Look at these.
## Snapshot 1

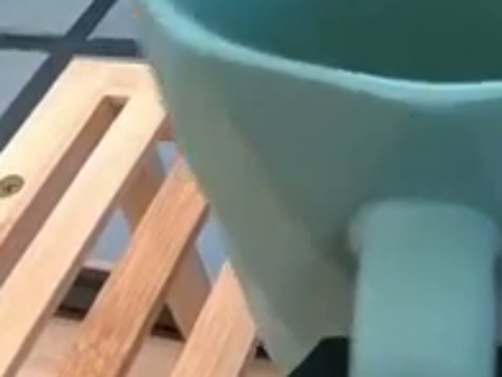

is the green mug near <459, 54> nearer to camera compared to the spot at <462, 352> no
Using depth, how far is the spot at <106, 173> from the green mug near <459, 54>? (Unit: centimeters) 11.8
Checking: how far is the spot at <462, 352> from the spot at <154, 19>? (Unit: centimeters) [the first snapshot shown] 4.8
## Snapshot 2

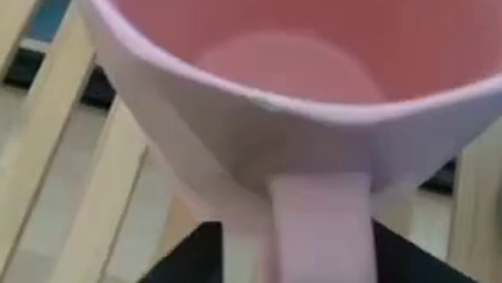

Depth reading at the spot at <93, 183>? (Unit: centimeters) 16.2
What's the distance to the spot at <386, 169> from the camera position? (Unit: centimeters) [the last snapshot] 8.7
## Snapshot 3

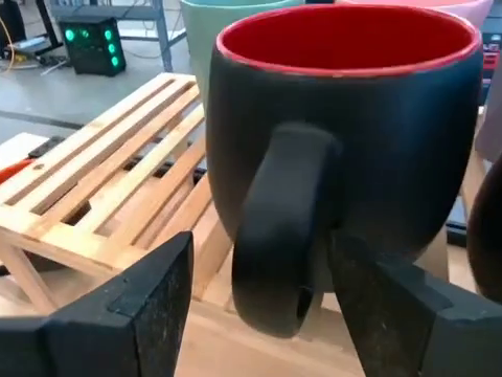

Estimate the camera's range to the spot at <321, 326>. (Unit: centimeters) 14.9
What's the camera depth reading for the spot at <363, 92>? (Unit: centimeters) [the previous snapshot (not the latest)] 14.4
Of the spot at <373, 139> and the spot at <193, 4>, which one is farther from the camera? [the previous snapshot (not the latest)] spot at <193, 4>
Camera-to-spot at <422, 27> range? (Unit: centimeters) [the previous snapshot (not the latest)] 12.9
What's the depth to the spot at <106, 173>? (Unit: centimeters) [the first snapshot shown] 23.3
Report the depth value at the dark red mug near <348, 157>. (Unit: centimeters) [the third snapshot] 10.5
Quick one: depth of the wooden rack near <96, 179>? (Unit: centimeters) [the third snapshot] 23.6
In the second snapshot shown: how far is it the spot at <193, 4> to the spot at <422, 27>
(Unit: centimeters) 5.3
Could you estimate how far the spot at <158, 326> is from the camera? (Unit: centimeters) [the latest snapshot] 6.7
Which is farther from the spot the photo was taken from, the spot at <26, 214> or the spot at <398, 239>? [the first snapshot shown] spot at <26, 214>
